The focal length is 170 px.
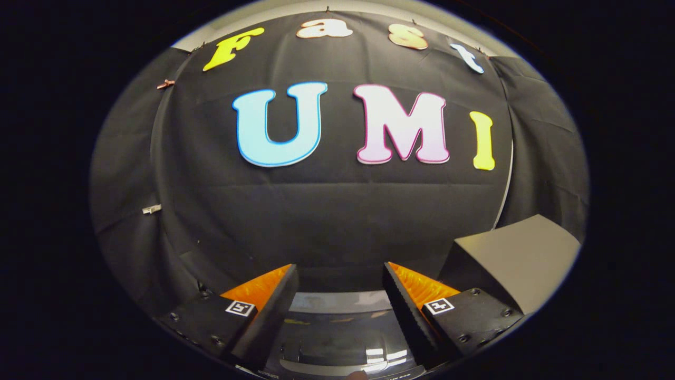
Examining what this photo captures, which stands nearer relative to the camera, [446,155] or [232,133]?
[232,133]

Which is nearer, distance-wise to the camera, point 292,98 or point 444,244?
point 292,98

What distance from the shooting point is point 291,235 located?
60.6cm

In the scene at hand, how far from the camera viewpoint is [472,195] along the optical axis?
61.2 cm

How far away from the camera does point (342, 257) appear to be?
65.7cm

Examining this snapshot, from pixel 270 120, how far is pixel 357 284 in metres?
0.856

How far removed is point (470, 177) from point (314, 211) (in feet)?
2.169

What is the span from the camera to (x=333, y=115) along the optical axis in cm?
48.6

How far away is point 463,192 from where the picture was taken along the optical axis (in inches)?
23.81

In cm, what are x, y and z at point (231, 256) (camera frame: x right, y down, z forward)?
(-50.6, 31.1, 62.7)

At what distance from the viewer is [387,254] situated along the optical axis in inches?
26.36

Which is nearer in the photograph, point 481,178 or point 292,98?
point 292,98

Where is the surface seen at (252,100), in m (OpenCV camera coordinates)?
(-0.302, -0.377, 0.434)

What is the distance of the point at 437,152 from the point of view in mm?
547

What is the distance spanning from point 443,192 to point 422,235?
222 millimetres

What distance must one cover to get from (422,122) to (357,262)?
26.29 inches

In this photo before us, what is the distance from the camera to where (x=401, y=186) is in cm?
57.8

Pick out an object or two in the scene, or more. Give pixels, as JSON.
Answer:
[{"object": "lighter grey strip", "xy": [337, 301]}, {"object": "grey box-like block", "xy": [514, 258]}, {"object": "washing machine", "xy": [337, 338]}]
